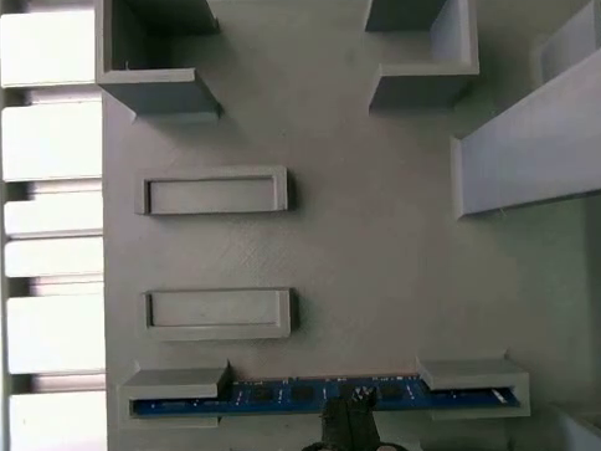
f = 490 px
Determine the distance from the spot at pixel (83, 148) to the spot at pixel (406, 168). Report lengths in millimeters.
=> 132 millimeters or so.
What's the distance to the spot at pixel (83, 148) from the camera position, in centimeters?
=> Roughly 20.4 centimeters from the viewpoint.
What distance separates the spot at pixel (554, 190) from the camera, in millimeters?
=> 118 millimeters.
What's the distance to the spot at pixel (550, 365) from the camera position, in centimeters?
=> Estimated at 19.4 centimeters.
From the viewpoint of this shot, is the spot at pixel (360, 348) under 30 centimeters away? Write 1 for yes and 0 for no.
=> 1
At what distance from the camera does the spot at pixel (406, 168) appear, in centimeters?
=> 19.6 centimeters, roughly.
